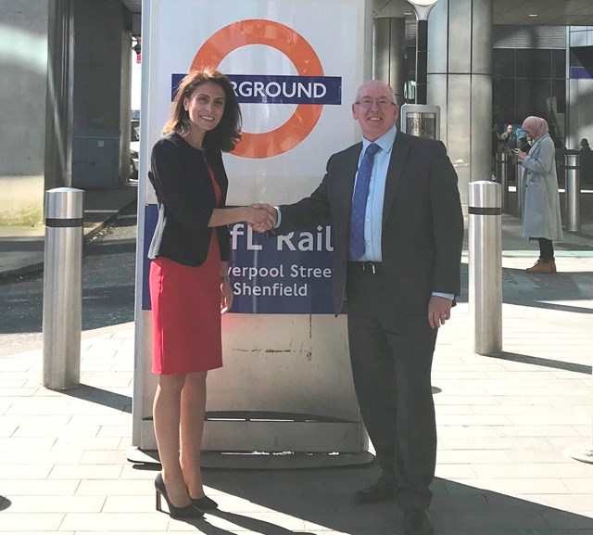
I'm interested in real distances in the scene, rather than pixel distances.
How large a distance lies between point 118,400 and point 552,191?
7182 millimetres

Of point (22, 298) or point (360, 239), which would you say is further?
point (22, 298)

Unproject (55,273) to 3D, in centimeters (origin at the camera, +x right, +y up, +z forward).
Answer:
(-161, -4, 646)

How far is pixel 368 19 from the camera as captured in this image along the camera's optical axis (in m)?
4.61

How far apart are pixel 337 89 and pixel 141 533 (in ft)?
7.27

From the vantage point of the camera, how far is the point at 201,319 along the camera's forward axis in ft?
13.1

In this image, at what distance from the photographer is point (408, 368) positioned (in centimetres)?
402

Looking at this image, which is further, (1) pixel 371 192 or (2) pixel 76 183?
(2) pixel 76 183

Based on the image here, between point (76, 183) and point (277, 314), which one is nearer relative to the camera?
point (277, 314)

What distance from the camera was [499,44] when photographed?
3850 centimetres

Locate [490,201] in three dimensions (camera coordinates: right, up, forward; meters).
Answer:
(1.49, 0.51, 7.43)

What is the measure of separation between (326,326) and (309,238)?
1.46 ft

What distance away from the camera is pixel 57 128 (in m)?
17.5

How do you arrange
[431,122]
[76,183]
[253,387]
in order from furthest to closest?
[76,183]
[431,122]
[253,387]

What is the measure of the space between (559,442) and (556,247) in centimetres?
994

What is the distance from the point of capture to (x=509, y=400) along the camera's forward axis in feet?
19.8

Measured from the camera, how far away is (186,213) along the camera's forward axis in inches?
153

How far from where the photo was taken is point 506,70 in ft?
125

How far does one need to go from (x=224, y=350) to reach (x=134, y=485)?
78cm

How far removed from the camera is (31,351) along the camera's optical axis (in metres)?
7.52

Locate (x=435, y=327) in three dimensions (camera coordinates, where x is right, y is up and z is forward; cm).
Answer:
(58, -25, 400)

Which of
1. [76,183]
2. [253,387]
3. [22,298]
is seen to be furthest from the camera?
[76,183]

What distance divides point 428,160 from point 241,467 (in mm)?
1761
